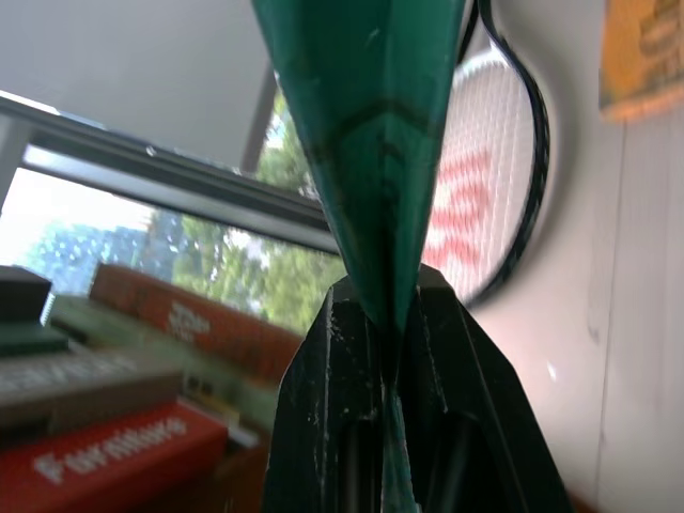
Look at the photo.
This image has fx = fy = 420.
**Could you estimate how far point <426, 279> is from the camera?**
75 millimeters

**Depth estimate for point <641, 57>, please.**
283 millimeters

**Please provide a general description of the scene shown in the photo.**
A dark gripper holds an object in the foreground. Several books are visible on the left near a window, and a racket with lettering on its strings lies behind the gripper.

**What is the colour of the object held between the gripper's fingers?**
The held object is teal green.

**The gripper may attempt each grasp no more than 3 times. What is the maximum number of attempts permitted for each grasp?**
3 attempts.

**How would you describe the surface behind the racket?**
It is a plain, pale surface.

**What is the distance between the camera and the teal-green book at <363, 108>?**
65 millimeters

